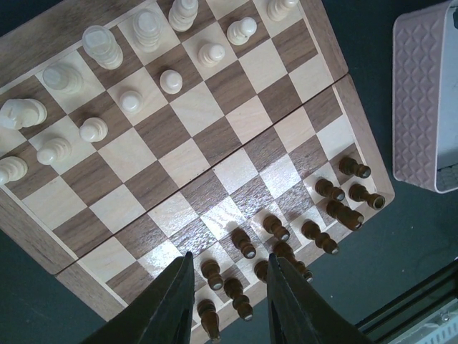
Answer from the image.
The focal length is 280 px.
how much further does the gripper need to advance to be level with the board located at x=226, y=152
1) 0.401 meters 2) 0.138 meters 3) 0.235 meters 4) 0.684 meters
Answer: 2
